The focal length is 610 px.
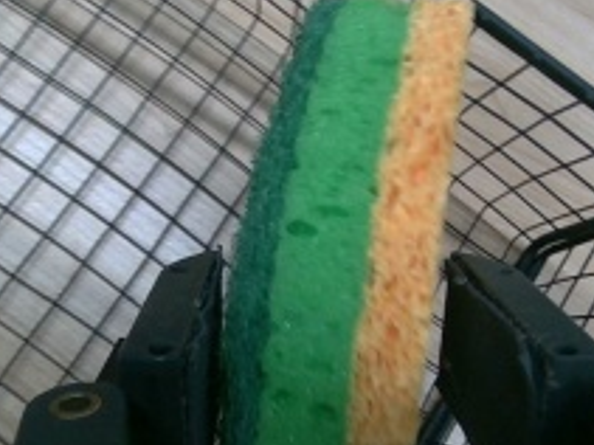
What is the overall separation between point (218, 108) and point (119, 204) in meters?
0.041

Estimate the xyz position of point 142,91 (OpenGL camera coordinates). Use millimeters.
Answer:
(-46, 39, -185)

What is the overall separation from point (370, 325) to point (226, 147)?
127 millimetres

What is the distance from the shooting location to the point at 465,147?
196mm

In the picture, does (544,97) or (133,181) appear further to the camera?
(544,97)

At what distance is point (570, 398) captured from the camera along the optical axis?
6.8cm

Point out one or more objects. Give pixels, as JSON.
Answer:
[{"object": "sponge", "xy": [342, 249]}]

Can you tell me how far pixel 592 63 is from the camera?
21.1 centimetres

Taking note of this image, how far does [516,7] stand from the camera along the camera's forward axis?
0.693 ft

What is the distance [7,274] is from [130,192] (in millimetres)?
41

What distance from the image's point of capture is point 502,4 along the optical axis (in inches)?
8.29

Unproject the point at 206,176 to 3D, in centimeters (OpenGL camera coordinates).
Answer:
(-2.7, 1.4, -18.3)

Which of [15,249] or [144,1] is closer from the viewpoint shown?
[15,249]

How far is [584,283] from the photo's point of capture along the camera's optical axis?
19.3 cm

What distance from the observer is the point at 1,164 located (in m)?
0.174

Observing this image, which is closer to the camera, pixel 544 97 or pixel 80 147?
pixel 80 147

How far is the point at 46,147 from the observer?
0.177 metres

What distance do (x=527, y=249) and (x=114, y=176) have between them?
0.127m
